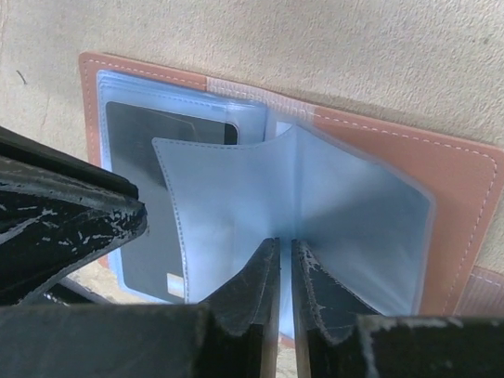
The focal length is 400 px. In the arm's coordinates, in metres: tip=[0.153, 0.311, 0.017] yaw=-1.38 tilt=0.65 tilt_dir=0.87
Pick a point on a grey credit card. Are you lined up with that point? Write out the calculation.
Grey credit card: at (137, 124)
Spot straight below the gripper: (295, 243)
Gap right in the picture ≈ -0.057 m
Gap up in the picture ≈ 0.045 m
Picture right, in the arm's axes = (cos(yaw), sin(yaw)) = (cos(-1.38), sin(-1.38)) = (0.190, -0.982)
Picture up, in the arm's axes = (-sin(yaw), cos(yaw)) = (0.982, 0.190)
Move = gap right × picture right + gap up × picture up = -0.057 × (0.190, -0.982) + 0.045 × (0.982, 0.190) = (0.033, 0.065) m
Goal = tip + move = (0.153, 0.311) + (0.033, 0.065) = (0.186, 0.376) m
Length of the move = √(0.033² + 0.065²) = 0.073 m
Lined up (within 0.02 m)? 0.073 ≥ 0.02, so no
